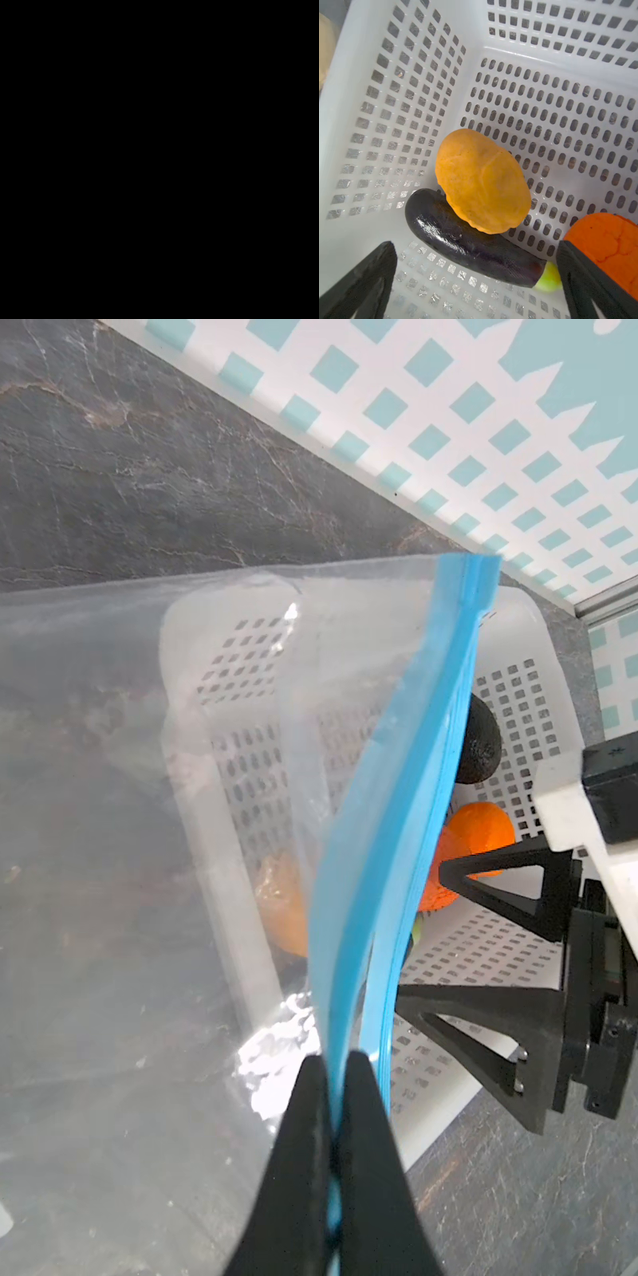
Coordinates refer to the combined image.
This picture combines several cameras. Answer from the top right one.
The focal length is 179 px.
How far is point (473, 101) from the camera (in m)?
0.194
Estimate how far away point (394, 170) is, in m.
0.156
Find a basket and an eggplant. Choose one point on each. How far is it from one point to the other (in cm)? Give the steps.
Basket: pixel (584, 110), depth: about 17.0 cm
Eggplant: pixel (462, 240), depth: about 15.0 cm
Difference in the image plane: about 15.6 cm
Depth difference = 17.0 - 15.0 = 2.0 cm
Distance = sqrt(difference in the image plane^2 + depth difference^2) = sqrt(15.6^2 + 2.0^2) = 15.7 cm
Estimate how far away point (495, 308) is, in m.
0.137
